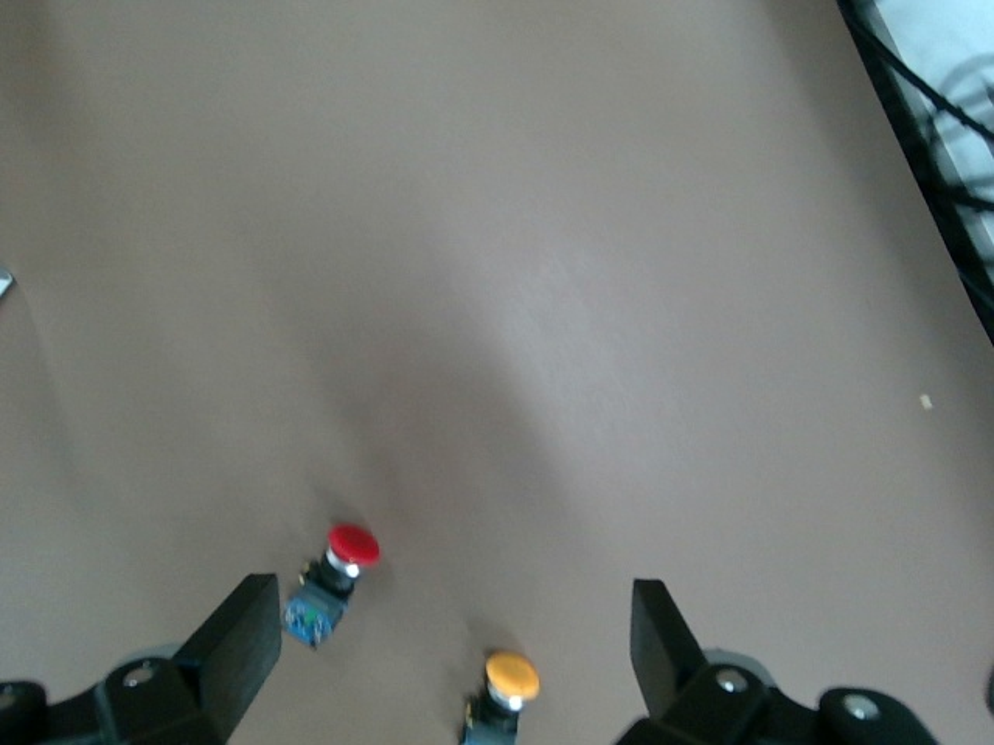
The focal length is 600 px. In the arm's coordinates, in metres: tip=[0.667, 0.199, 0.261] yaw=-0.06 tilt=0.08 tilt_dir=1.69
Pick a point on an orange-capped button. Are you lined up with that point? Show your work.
Orange-capped button: at (500, 693)
Where the gripper would land: (487, 445)
Offset right in the picture ≈ 0.008 m
Offset up in the picture ≈ -0.166 m
Picture right, in the arm's axes = (cos(yaw), sin(yaw)) = (cos(-0.06), sin(-0.06)) = (0.998, -0.060)
Picture up, in the arm's axes = (-sin(yaw), cos(yaw)) = (0.060, 0.998)
Move = offset right × picture right + offset up × picture up = 0.008 × (0.998, -0.060) + (-0.166) × (0.060, 0.998) = (-0.002, -0.166) m
New position = tip + move = (0.667, 0.199) + (-0.002, -0.166) = (0.665, 0.033) m
Distance to move = √((-0.002)² + (-0.166)²) = 0.166 m
Lined up (within 0.02 m)? 0.166 ≥ 0.02, so no
